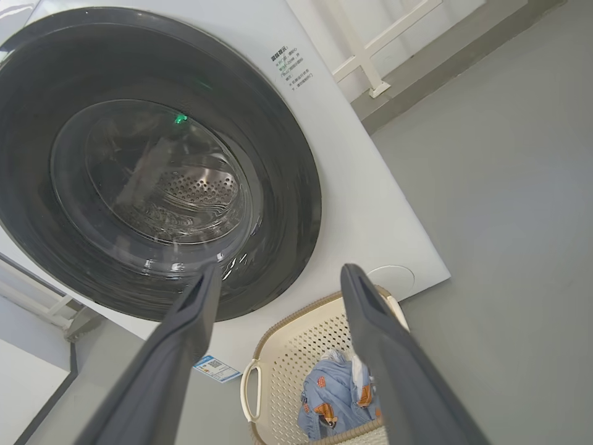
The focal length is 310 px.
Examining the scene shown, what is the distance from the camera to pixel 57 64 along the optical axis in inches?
11.55

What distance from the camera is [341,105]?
0.377m

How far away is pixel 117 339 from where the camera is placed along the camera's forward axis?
1232 millimetres

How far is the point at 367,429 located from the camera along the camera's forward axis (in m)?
0.372

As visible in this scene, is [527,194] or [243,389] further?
[527,194]

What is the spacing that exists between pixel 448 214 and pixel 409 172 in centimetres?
21.7

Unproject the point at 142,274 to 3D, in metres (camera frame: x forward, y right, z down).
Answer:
(0.499, -0.262, 0.089)

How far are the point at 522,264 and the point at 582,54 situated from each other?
66.1 centimetres

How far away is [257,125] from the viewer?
33.6cm

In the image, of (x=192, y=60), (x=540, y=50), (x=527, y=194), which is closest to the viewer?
(x=192, y=60)

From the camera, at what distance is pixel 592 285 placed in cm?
45.2

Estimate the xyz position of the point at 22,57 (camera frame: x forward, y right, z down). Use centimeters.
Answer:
(28.3, -28.5, -17.3)

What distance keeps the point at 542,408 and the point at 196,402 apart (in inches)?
27.63

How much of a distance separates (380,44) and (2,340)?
6.428 feet

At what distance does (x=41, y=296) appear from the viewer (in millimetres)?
1414

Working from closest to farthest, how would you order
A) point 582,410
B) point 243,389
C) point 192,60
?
point 192,60 < point 582,410 < point 243,389

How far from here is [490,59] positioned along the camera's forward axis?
41.21 inches

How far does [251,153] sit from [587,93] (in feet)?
2.627

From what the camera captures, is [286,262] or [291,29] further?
[286,262]

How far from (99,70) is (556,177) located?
768 millimetres

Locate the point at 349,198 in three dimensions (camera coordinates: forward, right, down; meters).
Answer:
(0.454, 0.076, -0.036)

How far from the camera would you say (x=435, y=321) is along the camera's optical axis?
1.811ft

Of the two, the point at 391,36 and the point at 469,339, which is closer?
the point at 469,339
